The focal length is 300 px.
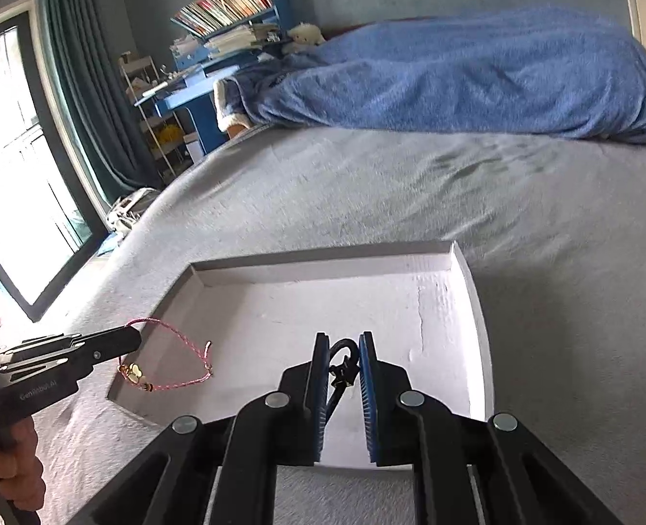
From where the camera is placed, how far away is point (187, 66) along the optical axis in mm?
1397

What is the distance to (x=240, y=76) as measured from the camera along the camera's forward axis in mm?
824

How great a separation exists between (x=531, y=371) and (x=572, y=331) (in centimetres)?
5.8

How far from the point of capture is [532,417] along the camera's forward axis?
0.14m

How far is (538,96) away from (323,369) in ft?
2.56

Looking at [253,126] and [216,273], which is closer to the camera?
[216,273]

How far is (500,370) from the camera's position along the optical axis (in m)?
0.18

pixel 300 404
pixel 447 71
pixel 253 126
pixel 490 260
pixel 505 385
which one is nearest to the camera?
pixel 300 404

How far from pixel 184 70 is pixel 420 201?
179.8cm

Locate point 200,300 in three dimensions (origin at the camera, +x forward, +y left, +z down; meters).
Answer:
(0.328, 0.144, 0.043)

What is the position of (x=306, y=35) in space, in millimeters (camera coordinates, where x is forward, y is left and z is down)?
(1176, 100, -1135)

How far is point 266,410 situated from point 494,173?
46.6 centimetres

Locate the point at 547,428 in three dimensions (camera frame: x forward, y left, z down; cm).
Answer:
(13.1, -14.5, 10.9)

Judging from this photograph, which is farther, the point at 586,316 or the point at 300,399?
the point at 586,316

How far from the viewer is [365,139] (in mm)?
650

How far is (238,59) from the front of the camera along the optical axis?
1033mm

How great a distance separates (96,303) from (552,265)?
61.3cm

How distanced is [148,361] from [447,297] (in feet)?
0.95

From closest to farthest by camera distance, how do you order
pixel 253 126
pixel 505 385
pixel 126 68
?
pixel 505 385
pixel 253 126
pixel 126 68

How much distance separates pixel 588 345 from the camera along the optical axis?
16.0cm

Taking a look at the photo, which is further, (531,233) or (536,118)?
(536,118)

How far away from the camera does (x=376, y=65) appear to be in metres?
0.71

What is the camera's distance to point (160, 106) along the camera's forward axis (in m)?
1.32
